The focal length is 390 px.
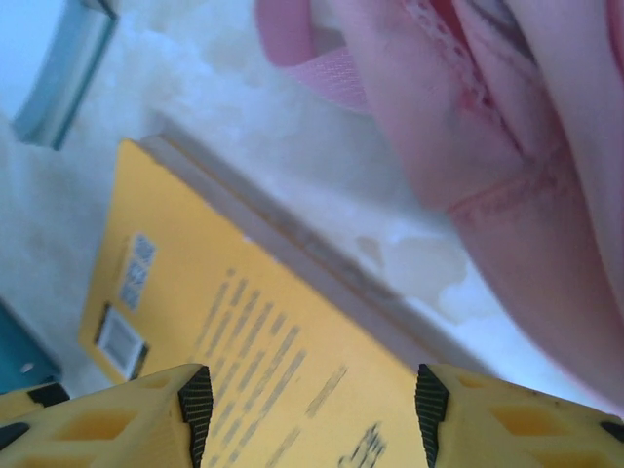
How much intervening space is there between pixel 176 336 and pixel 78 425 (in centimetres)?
12.0

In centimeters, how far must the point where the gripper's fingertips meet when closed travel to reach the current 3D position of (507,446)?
4.7

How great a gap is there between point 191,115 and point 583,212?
0.154 metres

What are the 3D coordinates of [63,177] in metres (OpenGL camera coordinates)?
(-0.151, 0.037, -0.231)

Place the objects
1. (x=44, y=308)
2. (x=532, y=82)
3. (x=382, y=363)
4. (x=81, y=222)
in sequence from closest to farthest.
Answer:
1. (x=532, y=82)
2. (x=382, y=363)
3. (x=81, y=222)
4. (x=44, y=308)

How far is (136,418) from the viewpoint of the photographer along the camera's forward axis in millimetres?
67

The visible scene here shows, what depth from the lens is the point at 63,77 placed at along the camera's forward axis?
0.642 feet

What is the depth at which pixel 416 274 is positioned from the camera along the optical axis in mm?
136

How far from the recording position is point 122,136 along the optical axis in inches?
7.83

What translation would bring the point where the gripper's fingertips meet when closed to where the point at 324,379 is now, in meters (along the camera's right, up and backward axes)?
(0.004, -0.018, -0.052)

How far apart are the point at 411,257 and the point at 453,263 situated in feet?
0.047

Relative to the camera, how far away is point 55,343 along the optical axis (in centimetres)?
27.2

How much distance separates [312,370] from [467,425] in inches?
3.48

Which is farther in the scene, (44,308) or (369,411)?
(44,308)

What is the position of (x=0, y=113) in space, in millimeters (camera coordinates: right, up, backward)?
(-207, 83, -253)

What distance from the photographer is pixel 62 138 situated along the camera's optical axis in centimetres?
22.4

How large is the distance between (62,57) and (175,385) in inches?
7.65

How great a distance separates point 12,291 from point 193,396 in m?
0.292

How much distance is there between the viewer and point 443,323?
135 mm

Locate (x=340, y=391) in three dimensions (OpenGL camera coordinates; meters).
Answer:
(0.011, -0.057, -0.142)

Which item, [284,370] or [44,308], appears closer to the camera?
[284,370]

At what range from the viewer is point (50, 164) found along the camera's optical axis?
23.6 centimetres

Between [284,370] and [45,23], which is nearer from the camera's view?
[284,370]

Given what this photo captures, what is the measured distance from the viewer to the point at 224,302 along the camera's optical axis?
0.534 feet

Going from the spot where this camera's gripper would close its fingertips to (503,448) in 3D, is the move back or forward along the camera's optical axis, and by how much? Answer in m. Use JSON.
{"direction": "back", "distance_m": 0.037}

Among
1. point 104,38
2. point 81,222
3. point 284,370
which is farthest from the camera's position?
point 81,222

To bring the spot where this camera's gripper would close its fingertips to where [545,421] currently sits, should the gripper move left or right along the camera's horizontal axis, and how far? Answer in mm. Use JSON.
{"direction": "right", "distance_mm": 40}
